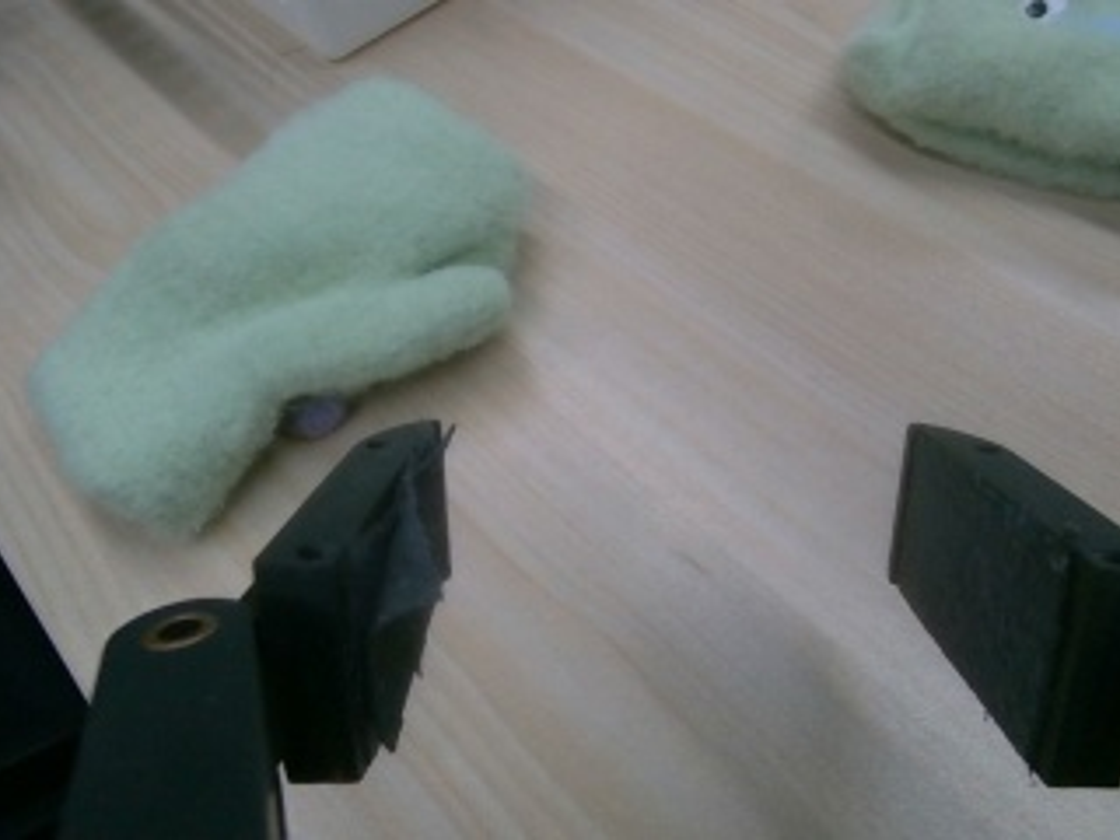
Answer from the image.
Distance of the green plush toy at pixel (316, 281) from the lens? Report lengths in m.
0.155 metres.
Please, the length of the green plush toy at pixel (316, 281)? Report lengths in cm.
10.9 centimetres.
